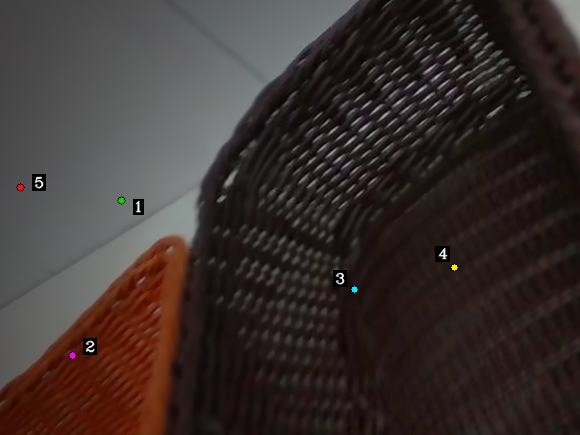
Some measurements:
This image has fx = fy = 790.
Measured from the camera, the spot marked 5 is 76.0 cm away.
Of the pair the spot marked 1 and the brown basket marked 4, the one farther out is the spot marked 1.
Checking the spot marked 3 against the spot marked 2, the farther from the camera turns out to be the spot marked 2.
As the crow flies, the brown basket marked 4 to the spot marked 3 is 6.1 cm.
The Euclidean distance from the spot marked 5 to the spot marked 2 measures 32.5 cm.
